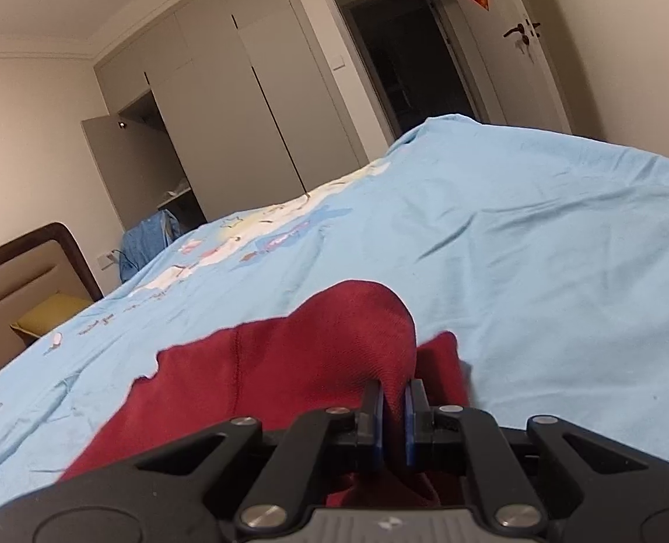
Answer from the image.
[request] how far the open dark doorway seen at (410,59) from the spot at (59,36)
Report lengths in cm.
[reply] 356.4
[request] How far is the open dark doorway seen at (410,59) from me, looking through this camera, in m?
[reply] 4.255
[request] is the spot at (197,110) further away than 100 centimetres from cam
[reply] Yes
